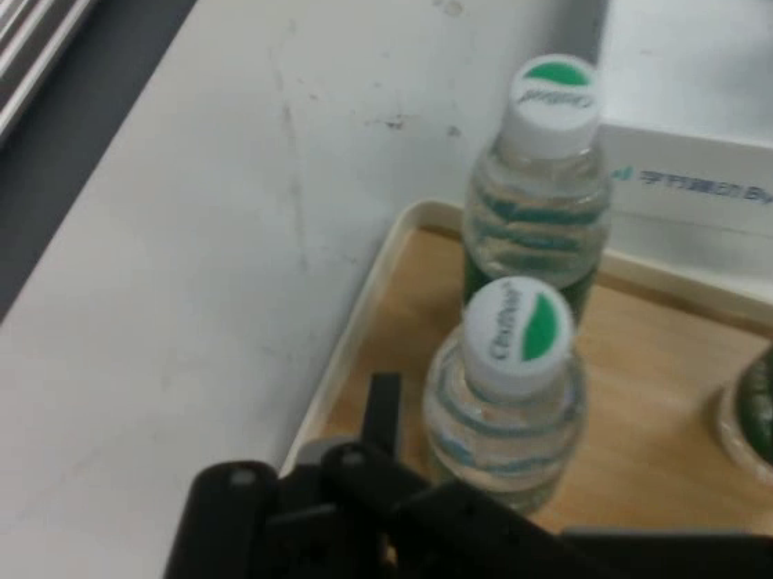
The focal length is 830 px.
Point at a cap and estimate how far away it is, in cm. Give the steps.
Position in the image: (517, 317)
Edge pixels: (518, 277), (518, 397)
Apparent size = 397 - 277 = 120 px
Actual size ≈ 3.6 cm
Distance = focal length * actual size / apparent size = 830 * 3.6 / 120 = 24.9 cm
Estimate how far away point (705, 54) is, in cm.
50.5
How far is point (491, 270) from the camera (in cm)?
33.7
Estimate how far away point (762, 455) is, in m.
0.366
